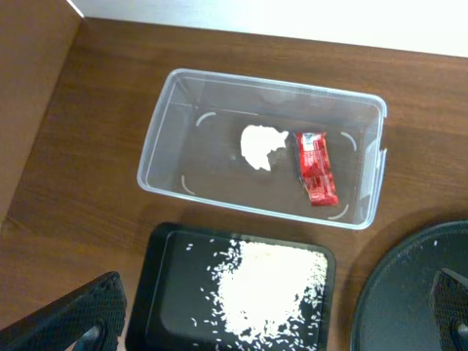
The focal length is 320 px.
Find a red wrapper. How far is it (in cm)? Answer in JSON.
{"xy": [315, 175], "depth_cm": 49.8}
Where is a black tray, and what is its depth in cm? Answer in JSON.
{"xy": [170, 300], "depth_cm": 47.0}
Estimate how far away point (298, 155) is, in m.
0.513
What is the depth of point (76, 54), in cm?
60.7
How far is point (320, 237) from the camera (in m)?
0.486
